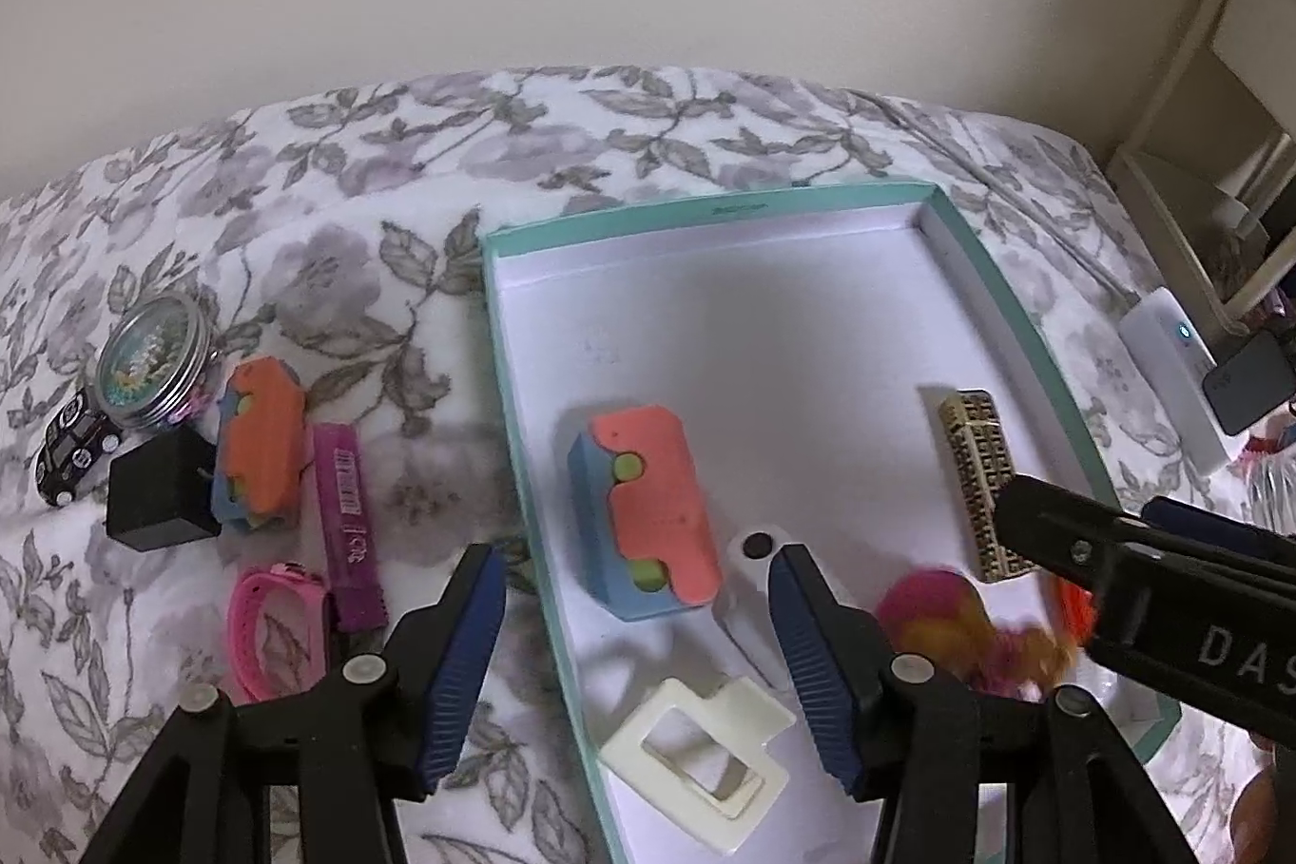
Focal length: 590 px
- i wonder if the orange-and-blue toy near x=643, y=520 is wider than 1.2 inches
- Yes.
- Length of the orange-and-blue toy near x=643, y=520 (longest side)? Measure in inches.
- Approx. 2.7 inches.
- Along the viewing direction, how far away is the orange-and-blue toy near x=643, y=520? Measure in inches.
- Approx. 7.2 inches.
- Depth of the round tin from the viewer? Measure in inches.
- Approx. 7.8 inches.
